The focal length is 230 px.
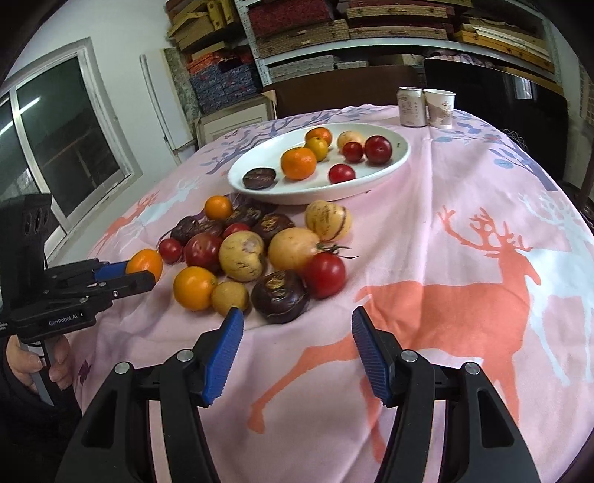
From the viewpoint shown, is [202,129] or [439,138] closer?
[439,138]

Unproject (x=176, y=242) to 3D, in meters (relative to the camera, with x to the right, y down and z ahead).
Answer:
(-0.140, -0.013, 0.237)

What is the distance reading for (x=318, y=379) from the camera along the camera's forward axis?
11.7cm

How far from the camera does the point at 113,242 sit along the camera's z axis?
0.331 meters

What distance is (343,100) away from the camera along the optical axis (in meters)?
1.034

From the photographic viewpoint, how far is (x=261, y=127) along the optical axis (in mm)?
650

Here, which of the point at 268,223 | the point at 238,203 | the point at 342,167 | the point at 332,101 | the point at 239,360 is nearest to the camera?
the point at 239,360

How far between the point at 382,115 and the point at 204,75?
58.06 inches

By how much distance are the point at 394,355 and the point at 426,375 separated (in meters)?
0.017

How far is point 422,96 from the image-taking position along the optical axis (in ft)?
1.134

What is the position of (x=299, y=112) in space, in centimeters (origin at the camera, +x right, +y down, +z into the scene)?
(0.3, -82.2, 115.9)

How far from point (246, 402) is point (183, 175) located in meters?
0.523

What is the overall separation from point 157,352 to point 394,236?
0.220 m

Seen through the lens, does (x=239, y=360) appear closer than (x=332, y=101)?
Yes

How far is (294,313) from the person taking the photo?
0.147 m

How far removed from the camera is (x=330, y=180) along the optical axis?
0.795 ft

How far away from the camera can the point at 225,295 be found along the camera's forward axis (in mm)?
157

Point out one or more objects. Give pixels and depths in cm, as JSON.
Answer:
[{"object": "dark chestnut", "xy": [278, 296], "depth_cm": 14.8}]
